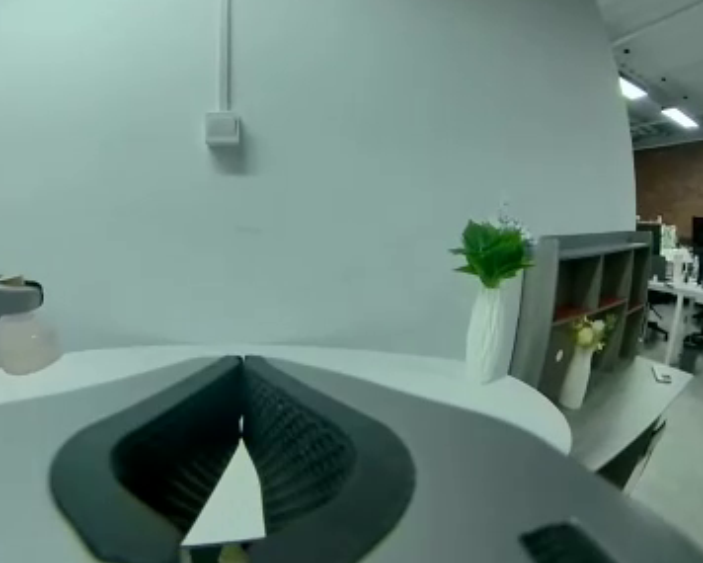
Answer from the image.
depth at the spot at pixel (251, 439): 0.104 meters.
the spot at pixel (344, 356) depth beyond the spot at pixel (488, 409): 0.202 meters.
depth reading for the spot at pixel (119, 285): 0.636 meters.
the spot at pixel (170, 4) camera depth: 0.501 meters.
